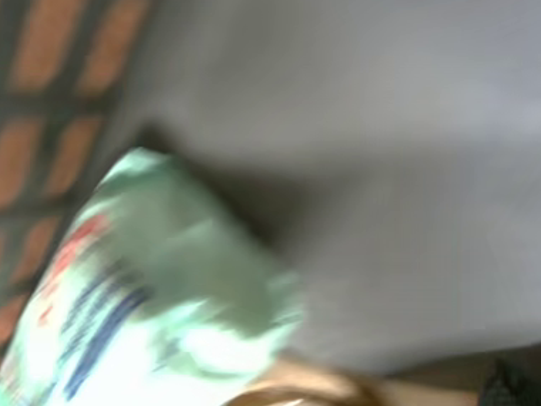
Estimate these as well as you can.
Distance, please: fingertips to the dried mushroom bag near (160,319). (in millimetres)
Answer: 38 millimetres
